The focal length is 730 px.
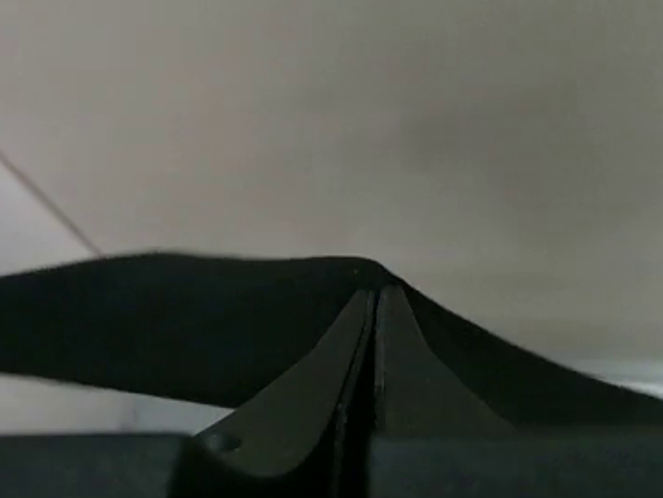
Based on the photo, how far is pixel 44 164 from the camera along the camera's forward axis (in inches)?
31.54

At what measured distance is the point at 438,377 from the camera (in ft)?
0.318

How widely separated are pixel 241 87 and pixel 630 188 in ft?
1.031

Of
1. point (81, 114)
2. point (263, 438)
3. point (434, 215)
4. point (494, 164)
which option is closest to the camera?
point (263, 438)

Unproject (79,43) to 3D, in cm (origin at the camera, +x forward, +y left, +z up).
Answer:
(61.0, 20.7, 17.1)

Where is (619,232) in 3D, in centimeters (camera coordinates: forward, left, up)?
(56.9, -23.5, 1.3)

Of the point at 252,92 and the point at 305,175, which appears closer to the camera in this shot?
the point at 252,92

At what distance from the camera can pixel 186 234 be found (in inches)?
32.17

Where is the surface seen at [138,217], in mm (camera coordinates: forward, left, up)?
(827, 213, 36)

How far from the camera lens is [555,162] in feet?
1.733

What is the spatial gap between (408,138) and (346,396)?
486 mm

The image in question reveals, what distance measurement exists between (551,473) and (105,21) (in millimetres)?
607

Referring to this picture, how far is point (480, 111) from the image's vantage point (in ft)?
1.683

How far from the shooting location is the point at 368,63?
514 mm

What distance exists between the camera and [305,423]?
0.083 metres

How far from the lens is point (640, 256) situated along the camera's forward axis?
0.585m

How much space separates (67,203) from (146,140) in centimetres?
21.5

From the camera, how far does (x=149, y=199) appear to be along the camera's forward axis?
78.3 centimetres

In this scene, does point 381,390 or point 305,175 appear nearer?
point 381,390

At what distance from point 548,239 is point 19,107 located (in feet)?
1.702

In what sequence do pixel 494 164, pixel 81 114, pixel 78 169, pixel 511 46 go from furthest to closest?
pixel 78 169 → pixel 81 114 → pixel 494 164 → pixel 511 46

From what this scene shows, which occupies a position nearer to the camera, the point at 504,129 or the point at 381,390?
the point at 381,390

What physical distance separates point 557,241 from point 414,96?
7.43 inches
